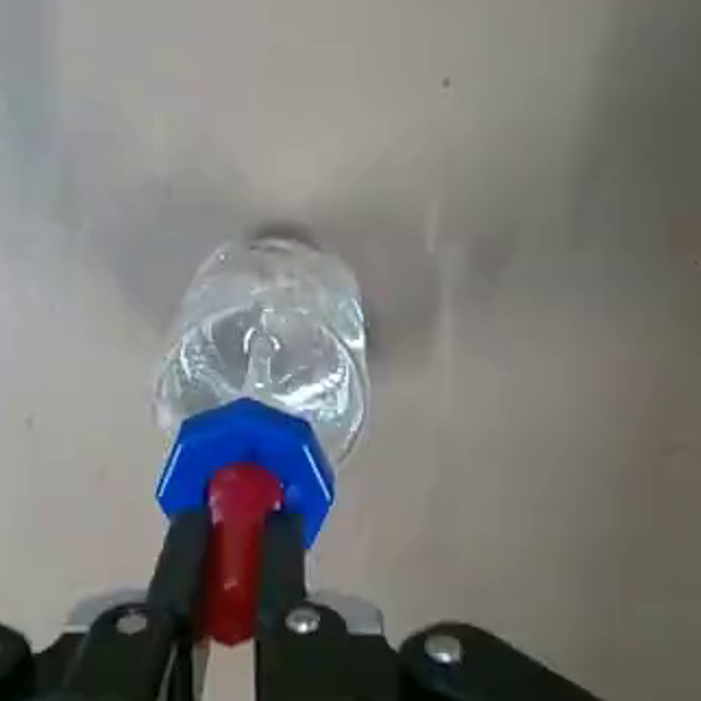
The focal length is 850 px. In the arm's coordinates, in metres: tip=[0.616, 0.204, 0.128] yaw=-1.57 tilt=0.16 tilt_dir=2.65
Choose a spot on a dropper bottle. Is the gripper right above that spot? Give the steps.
Dropper bottle: pixel (257, 364)
Going straight down, the gripper lands at: (290, 330)
Offset right in the picture ≈ -0.002 m
Offset up in the picture ≈ 0.018 m, ignoring height (the point only appears below the landing spot because of the viewpoint)
Picture right, in the arm's axes = (cos(yaw), sin(yaw)) = (cos(-1.57), sin(-1.57)) = (0.001, -1.000)
Picture up, in the arm's axes = (-sin(yaw), cos(yaw)) = (1.000, 0.001)
Move = offset right × picture right + offset up × picture up = -0.002 × (0.001, -1.000) + 0.018 × (1.000, 0.001) = (0.018, 0.002) m
New position = tip + move = (0.616, 0.204) + (0.018, 0.002) = (0.634, 0.206) m
Length of the move = √(0.018² + 0.002²) = 0.018 m
Lined up (within 0.02 m)? 0.018 < 0.02, so yes
